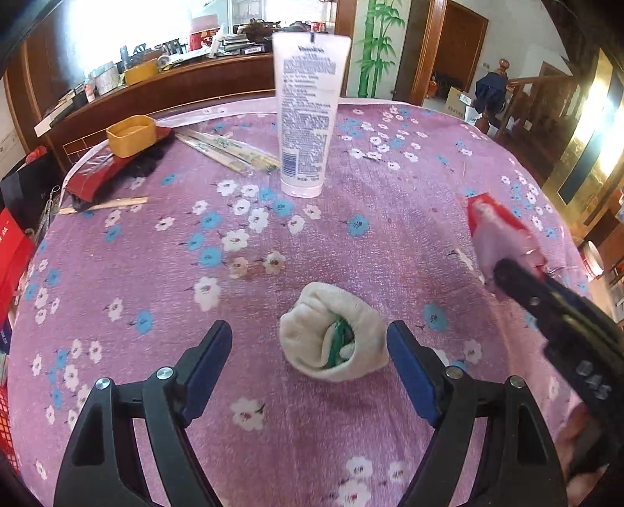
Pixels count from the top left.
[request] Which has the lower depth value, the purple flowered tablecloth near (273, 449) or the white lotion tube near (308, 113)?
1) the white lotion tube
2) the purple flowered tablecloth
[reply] 2
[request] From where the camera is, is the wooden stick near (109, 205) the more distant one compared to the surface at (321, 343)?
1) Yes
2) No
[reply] 1
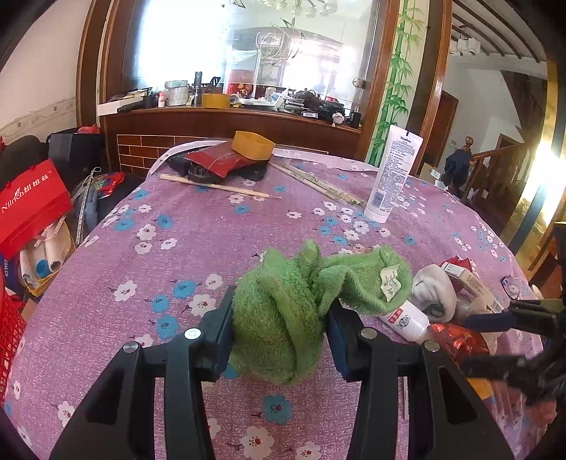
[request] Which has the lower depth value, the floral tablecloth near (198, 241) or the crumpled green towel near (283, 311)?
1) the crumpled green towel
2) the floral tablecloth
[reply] 1
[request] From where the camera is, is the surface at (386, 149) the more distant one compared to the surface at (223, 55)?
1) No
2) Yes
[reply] 1
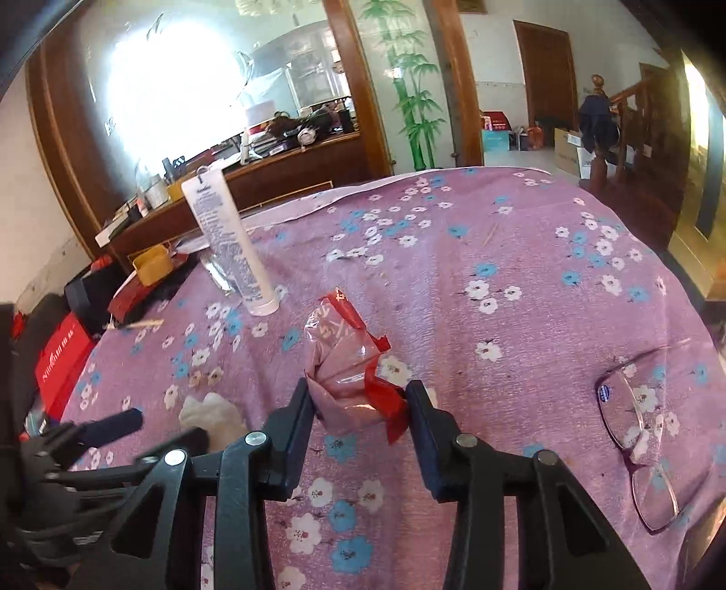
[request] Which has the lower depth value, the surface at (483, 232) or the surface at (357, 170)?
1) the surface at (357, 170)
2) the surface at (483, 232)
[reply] 2
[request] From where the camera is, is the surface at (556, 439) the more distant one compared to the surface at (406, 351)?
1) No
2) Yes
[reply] 1
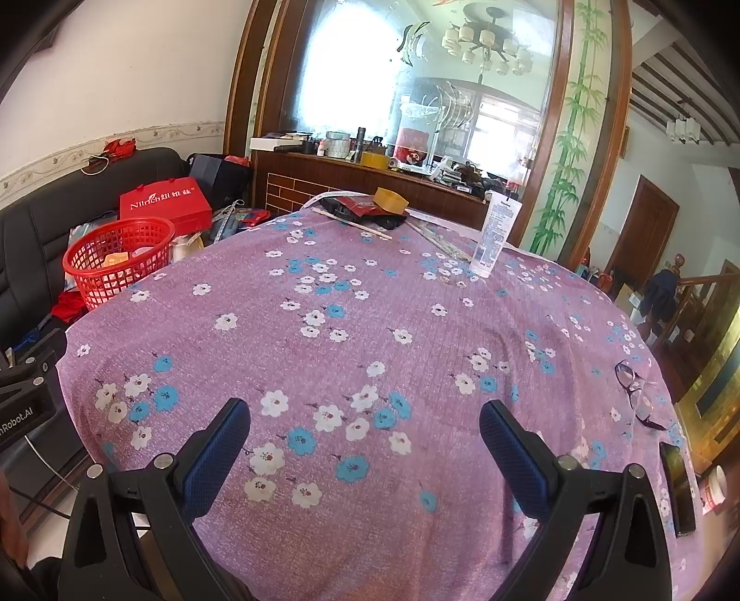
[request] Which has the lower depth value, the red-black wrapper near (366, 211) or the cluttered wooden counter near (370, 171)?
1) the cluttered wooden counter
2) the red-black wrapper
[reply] 2
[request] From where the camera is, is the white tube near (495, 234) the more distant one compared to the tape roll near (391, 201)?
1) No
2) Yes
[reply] 1
